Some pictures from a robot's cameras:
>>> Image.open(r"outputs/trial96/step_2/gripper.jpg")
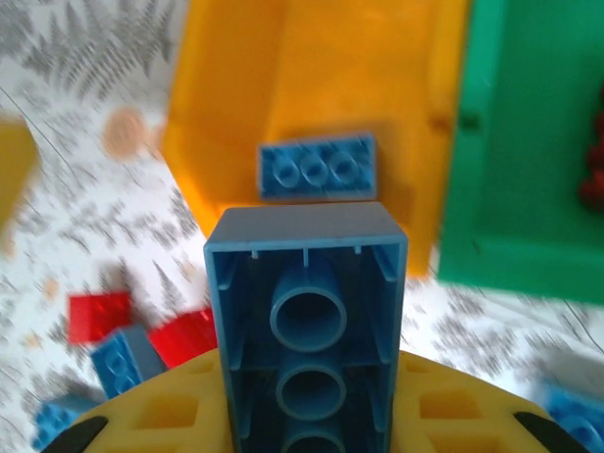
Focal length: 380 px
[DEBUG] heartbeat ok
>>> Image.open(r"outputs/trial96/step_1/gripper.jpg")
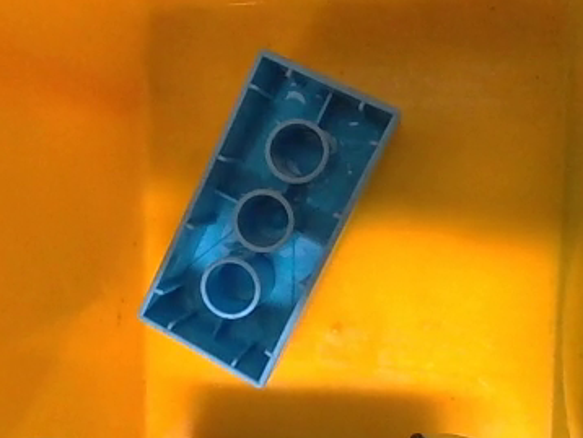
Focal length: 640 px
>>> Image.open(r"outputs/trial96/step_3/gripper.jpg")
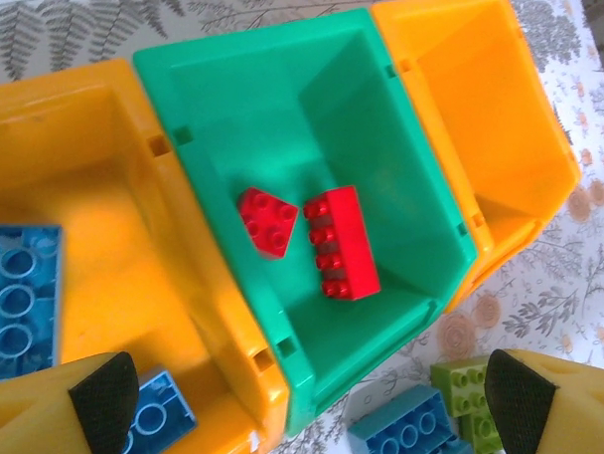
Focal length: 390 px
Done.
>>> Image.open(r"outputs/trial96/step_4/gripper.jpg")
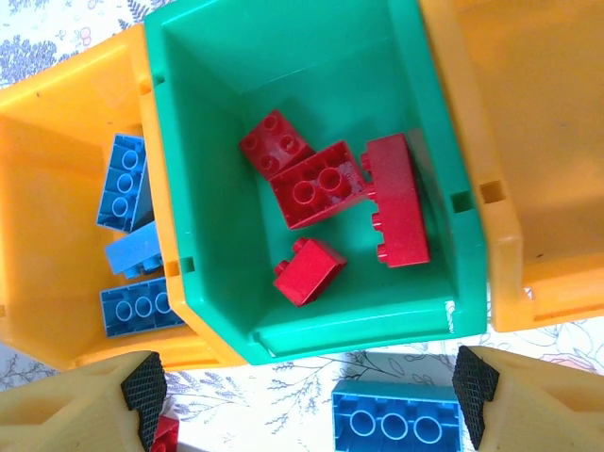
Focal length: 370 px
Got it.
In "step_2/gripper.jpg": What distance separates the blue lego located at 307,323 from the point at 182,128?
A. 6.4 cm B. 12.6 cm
B

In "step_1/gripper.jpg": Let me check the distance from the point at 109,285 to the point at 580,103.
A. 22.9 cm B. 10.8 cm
B

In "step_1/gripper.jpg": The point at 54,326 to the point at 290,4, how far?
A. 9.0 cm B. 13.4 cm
A

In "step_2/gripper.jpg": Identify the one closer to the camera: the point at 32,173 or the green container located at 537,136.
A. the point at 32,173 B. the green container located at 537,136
A

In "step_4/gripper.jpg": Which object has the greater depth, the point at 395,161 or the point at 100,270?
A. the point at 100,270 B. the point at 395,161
A

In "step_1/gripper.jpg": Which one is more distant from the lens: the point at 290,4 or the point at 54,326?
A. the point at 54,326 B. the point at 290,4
B

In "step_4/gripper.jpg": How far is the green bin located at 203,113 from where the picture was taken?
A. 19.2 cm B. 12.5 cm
A

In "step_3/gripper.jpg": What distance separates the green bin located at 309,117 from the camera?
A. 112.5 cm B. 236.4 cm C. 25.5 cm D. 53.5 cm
C

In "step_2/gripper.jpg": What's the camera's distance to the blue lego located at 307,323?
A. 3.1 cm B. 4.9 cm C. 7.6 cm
C

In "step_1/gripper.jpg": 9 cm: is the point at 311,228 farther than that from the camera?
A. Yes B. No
A

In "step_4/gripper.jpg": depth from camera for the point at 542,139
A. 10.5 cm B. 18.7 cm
B

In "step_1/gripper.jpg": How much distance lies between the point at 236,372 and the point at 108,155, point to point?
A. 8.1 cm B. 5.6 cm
B

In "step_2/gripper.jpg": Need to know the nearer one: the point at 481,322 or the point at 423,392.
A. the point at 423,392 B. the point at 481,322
A

